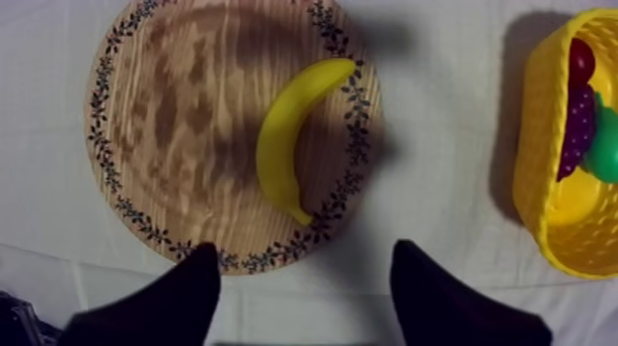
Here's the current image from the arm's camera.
straight-line distance the point at (x=471, y=121) to the point at (x=417, y=174) (cm)	7
the point at (x=148, y=95) camera distance (cm)	32
range to the point at (x=251, y=170) (cm)	33
d(the point at (x=251, y=170), the point at (x=148, y=95)) (cm)	13
